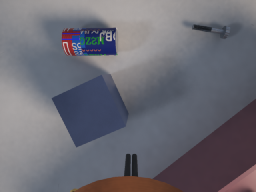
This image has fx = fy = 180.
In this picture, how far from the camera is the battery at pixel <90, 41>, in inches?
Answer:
Approx. 6.4 in
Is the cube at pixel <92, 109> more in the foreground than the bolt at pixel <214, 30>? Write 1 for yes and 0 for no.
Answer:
1
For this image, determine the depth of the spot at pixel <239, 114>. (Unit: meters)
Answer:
Approx. 0.184 m
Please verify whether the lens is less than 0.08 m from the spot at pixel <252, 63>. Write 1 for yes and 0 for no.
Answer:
0
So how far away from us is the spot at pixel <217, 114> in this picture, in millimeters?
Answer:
Approx. 191 mm
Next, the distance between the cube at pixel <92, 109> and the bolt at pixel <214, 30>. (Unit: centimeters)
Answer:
Approx. 13.7 cm
